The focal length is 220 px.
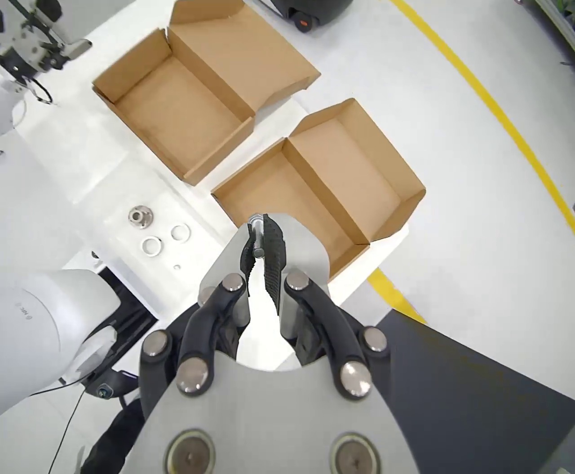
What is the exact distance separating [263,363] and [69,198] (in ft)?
2.006

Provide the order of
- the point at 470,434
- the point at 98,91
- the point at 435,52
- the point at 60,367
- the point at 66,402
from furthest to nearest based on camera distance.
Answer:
the point at 435,52
the point at 66,402
the point at 470,434
the point at 98,91
the point at 60,367

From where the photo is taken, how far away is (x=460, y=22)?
1.369 metres

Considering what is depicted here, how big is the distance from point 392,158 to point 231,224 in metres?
0.464

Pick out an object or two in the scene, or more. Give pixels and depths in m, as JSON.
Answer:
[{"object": "dark floor mat", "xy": [471, 382], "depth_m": 0.666}, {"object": "small threaded metal bolt", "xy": [258, 233], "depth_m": 0.125}]

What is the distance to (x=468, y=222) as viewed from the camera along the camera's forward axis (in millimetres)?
1318

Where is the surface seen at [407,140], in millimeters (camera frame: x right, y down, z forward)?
(835, -560, 1314)

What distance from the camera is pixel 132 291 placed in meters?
0.420

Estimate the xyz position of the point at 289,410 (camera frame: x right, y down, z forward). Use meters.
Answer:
(0.004, 0.044, 0.051)

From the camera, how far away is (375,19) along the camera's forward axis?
1343 mm

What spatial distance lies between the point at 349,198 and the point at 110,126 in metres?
0.608

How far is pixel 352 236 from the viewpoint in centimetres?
53.3

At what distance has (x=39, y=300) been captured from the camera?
39.2 cm

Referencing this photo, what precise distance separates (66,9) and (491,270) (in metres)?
2.421

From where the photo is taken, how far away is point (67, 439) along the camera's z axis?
107.8 cm

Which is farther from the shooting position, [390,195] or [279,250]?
[390,195]

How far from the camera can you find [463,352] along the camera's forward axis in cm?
77.4

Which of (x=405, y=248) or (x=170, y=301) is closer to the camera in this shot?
(x=170, y=301)
